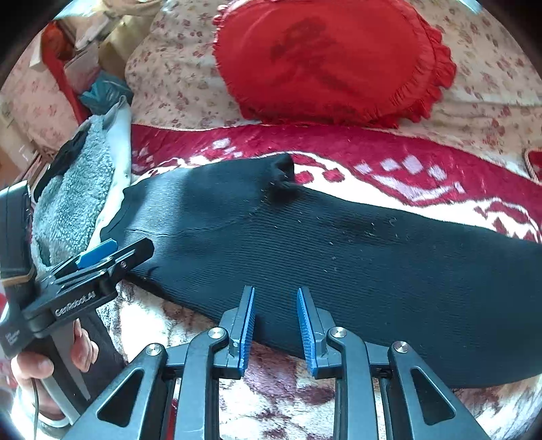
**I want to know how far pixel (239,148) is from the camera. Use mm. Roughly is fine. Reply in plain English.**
The range from the camera to pixel (239,148) is 275 millimeters.

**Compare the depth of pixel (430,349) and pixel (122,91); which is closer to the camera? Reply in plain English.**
When pixel (430,349) and pixel (122,91) are compared by distance to the camera, the closer is pixel (430,349).

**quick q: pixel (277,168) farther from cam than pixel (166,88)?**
no

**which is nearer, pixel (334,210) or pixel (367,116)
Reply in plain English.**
The nearer to the camera, of pixel (334,210) and pixel (367,116), is pixel (334,210).

